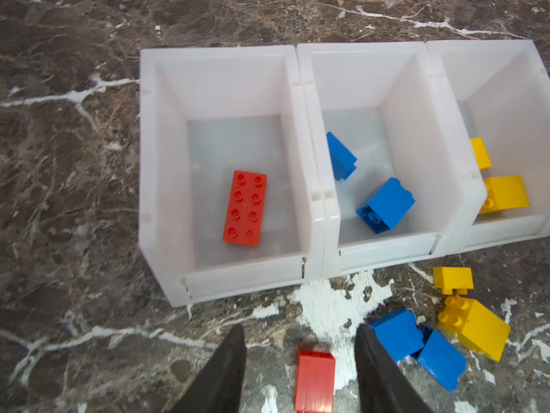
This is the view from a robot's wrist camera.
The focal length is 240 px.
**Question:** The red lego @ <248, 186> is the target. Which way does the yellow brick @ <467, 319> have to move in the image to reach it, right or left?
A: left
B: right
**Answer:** A: left

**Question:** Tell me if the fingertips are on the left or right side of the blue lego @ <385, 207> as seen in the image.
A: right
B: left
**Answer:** B: left

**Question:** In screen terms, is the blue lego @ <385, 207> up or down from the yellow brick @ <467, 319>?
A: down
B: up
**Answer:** B: up

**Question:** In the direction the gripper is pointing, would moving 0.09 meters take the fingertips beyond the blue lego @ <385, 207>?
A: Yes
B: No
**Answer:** B: No

